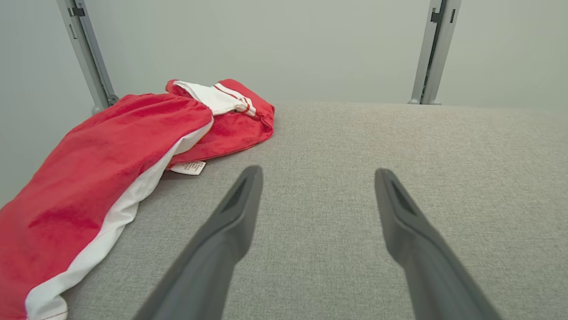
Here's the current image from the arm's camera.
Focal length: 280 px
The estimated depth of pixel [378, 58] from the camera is 31.9 inches.
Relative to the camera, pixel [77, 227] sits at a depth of 10.2 inches.
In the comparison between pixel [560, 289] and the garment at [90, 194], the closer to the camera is pixel [560, 289].
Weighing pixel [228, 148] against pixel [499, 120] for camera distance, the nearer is pixel [228, 148].
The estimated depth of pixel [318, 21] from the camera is 30.7 inches.
